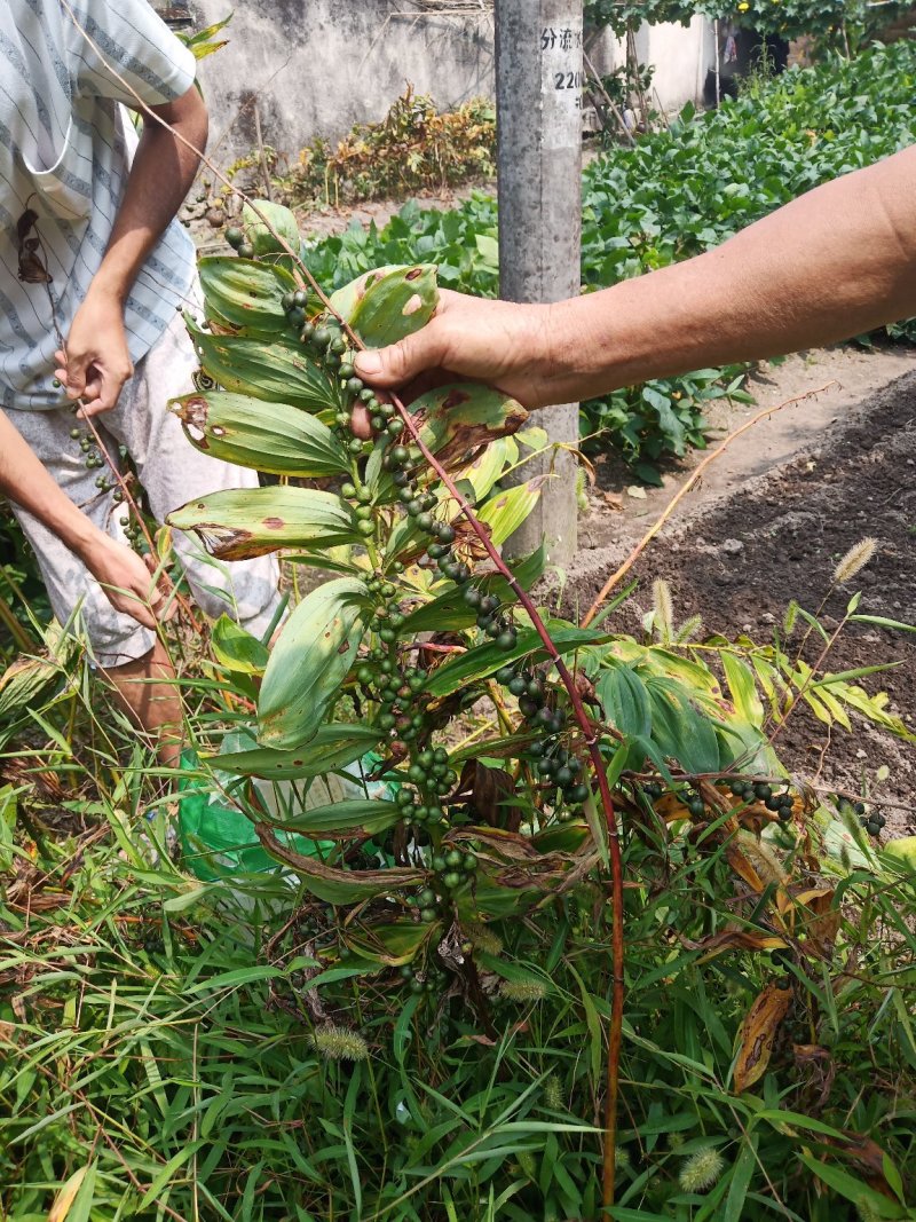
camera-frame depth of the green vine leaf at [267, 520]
1000 millimeters
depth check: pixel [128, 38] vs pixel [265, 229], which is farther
pixel [128, 38]
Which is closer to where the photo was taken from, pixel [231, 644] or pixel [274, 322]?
pixel [274, 322]
